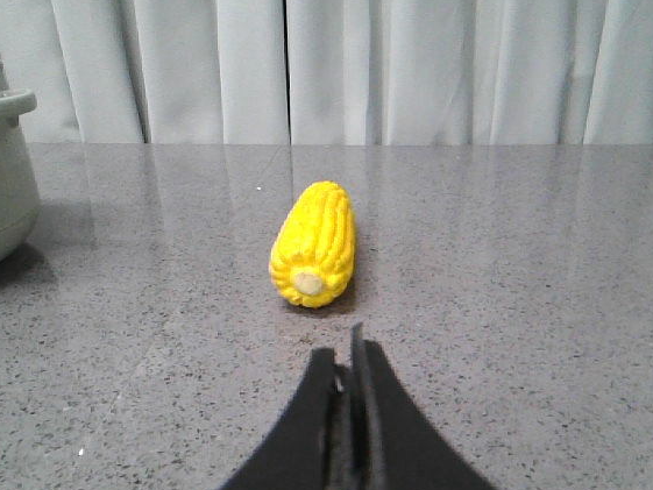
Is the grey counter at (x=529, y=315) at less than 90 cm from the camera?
Yes
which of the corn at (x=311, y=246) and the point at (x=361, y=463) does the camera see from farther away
The corn at (x=311, y=246)
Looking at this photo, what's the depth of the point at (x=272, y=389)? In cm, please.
28.2 cm
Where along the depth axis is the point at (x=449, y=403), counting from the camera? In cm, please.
27.0 cm
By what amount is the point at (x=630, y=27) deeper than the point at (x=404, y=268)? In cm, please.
28.3 cm
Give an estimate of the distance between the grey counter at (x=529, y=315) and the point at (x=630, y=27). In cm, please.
52.6 cm
